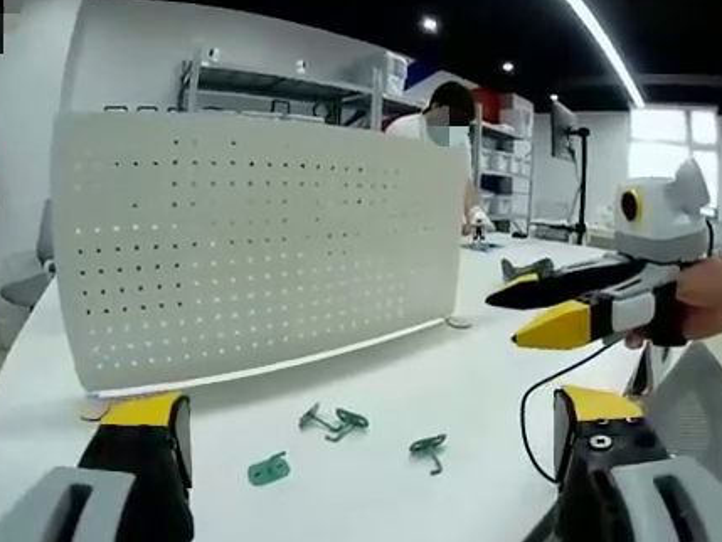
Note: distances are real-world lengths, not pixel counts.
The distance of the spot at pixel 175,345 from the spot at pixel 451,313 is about 56.2 centimeters.
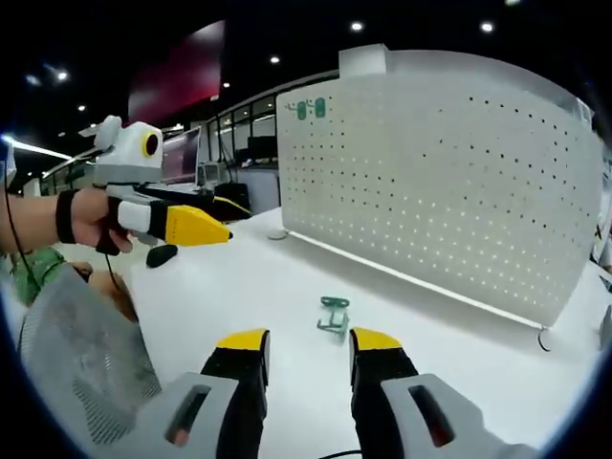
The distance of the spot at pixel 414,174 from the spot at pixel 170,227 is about 32.3 centimeters.
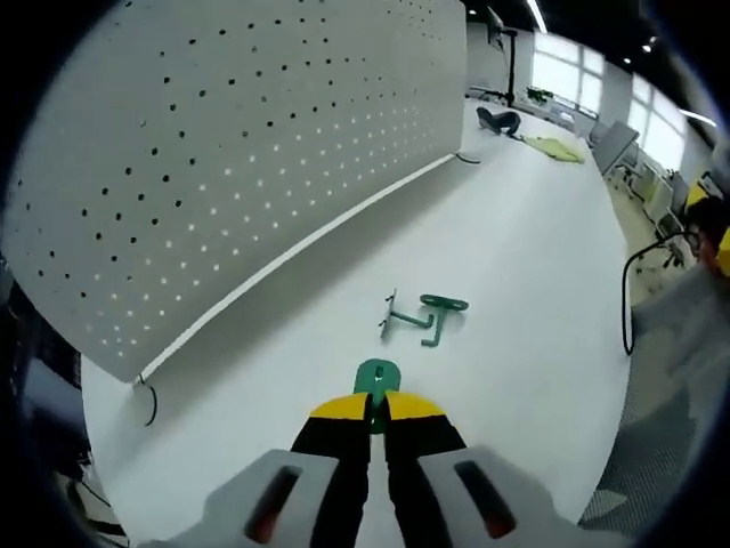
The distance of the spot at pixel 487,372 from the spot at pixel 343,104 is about 29.9 centimeters.
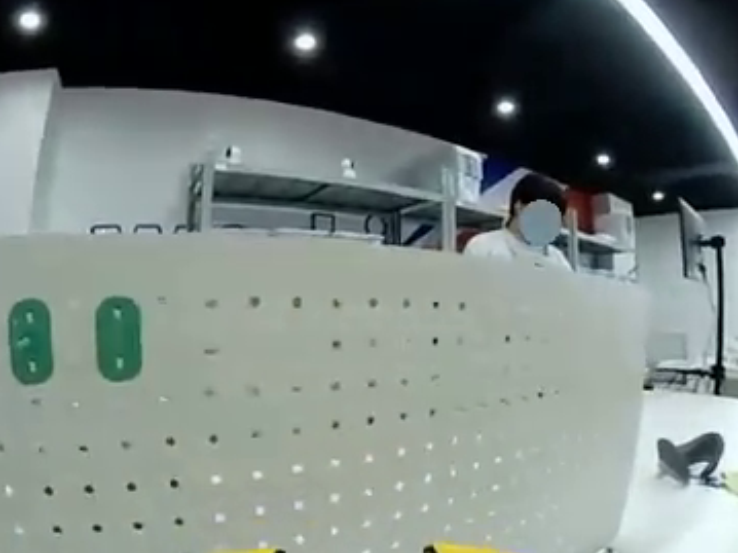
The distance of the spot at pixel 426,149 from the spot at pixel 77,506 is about 363.5 centimeters.
